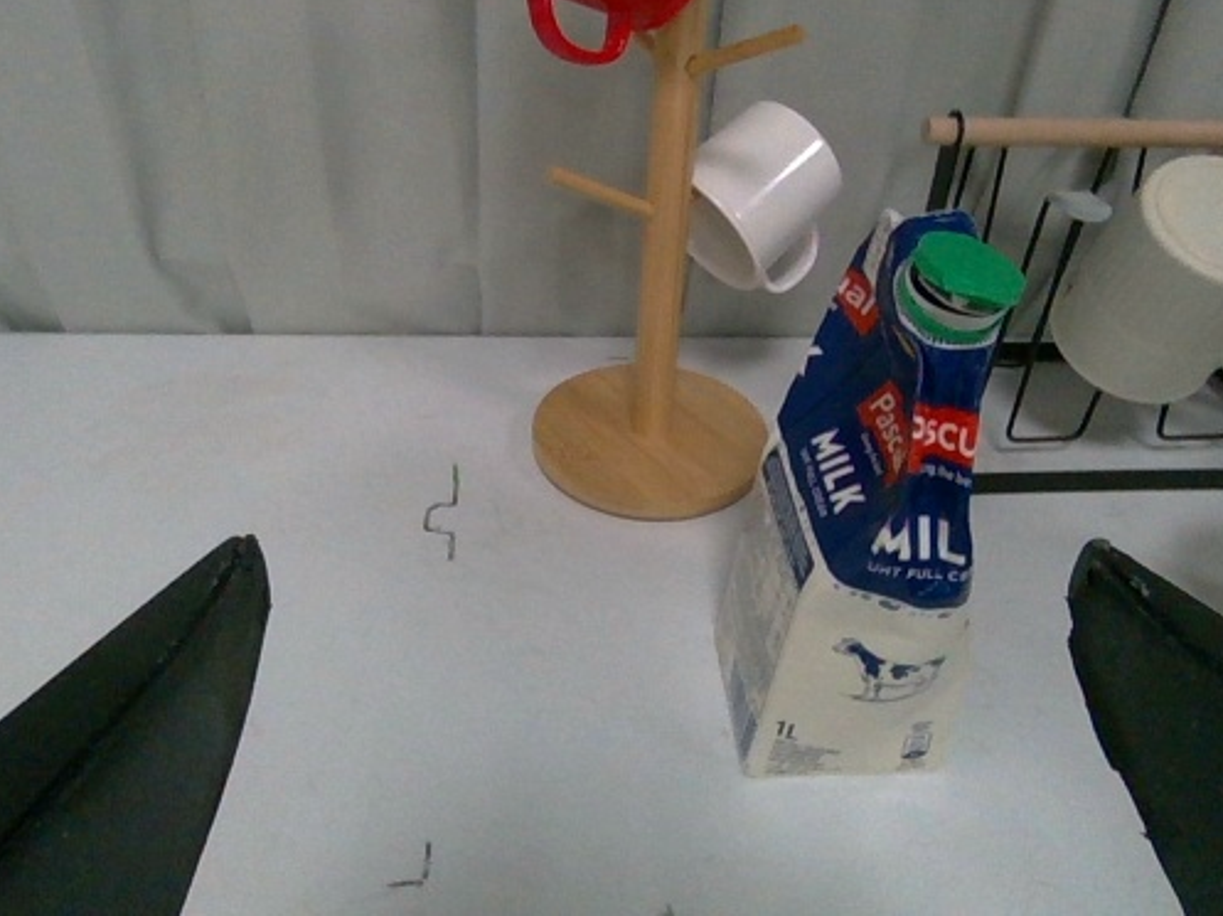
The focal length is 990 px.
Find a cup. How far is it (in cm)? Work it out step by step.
Location: (766, 176)
Opposite edges: (727, 285), (790, 109)
Apparent size = √((790 - 727)² + (285 - 109)²) = 187 px
True size ≈ 9.3 cm
Depth = focal length × true size / apparent size = 990 × 9.3 / 187 = 49.2 cm
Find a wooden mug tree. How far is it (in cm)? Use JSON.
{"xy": [645, 437], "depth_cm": 52.3}
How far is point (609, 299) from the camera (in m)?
0.61
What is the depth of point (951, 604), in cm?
29.3
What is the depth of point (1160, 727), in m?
0.09
